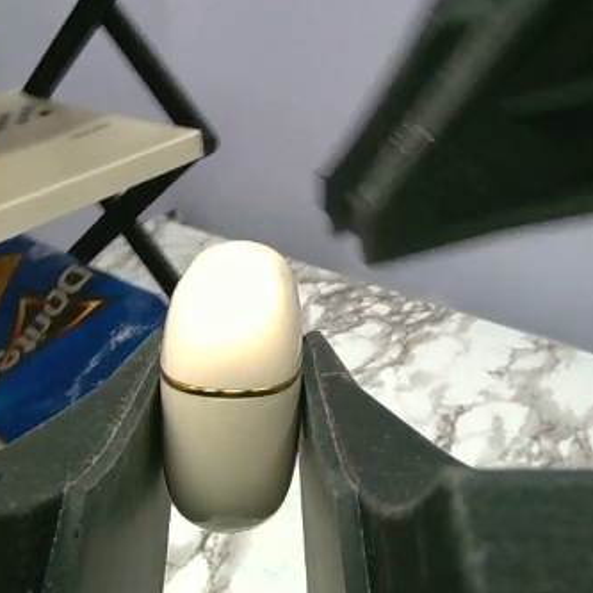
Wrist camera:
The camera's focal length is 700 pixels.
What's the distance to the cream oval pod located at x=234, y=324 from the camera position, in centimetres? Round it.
10

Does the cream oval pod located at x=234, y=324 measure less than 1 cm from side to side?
Nope.

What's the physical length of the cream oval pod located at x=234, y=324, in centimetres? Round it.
5

